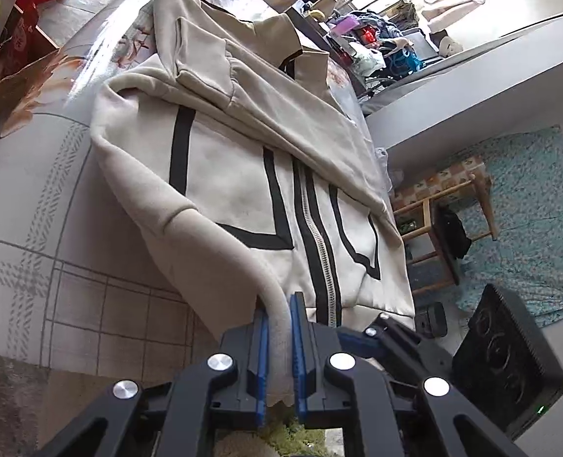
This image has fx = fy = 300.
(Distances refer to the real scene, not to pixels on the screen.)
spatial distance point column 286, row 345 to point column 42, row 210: 15.4 cm.
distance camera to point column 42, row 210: 13.6 cm.
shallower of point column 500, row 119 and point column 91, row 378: Point column 91, row 378.
